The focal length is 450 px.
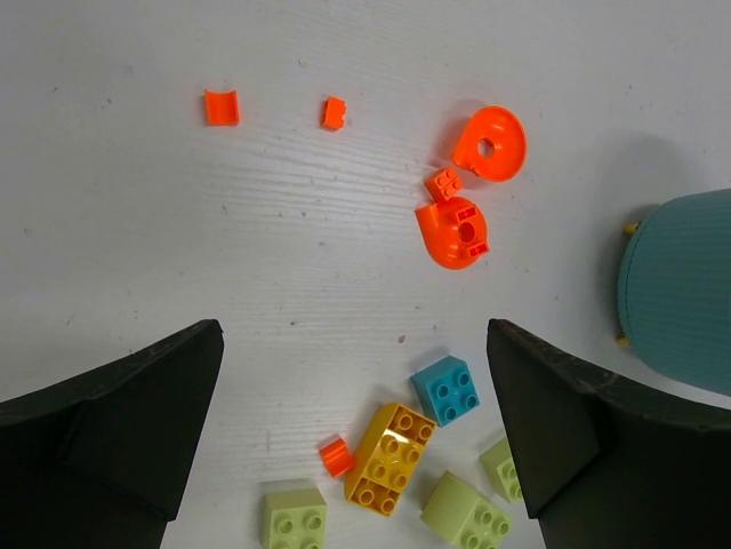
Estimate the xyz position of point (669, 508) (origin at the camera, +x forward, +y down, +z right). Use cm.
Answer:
(6.3, 3.2, 4.3)

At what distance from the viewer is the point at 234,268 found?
243 mm

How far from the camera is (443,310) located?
0.965ft

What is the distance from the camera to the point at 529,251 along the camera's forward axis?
1.045ft

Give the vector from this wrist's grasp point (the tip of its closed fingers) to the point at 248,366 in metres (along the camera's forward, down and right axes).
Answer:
(0.099, 0.031, -0.061)

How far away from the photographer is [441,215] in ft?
0.922

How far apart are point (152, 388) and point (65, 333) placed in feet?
0.483

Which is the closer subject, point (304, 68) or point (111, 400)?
point (111, 400)

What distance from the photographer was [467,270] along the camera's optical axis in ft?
0.983

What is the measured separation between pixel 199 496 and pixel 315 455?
67mm

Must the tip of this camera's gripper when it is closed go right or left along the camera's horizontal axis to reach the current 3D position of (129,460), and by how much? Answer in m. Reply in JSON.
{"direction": "left", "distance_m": 0.045}

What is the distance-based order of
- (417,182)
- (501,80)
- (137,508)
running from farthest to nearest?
(501,80) → (417,182) → (137,508)

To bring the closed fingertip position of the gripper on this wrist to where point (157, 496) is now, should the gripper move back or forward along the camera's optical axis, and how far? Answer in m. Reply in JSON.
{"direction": "back", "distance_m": 0.044}

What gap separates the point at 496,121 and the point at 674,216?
0.146 m

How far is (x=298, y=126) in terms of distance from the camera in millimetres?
253

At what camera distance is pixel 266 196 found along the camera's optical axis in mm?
248

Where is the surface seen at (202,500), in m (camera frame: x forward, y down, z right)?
(0.242, 0.120, -0.091)

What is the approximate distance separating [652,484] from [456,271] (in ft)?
0.772

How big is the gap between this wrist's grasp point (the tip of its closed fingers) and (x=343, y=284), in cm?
11.9

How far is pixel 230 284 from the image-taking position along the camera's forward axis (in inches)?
9.56

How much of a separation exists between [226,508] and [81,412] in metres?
0.200

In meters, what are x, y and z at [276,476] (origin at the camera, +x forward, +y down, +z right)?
(0.257, 0.113, -0.053)

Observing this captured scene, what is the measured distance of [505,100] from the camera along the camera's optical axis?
1.000 feet

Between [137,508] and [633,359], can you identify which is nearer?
[137,508]

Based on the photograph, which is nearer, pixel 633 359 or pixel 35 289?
pixel 35 289

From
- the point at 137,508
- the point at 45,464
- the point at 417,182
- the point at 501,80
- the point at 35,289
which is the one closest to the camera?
the point at 45,464

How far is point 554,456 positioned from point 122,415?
92mm
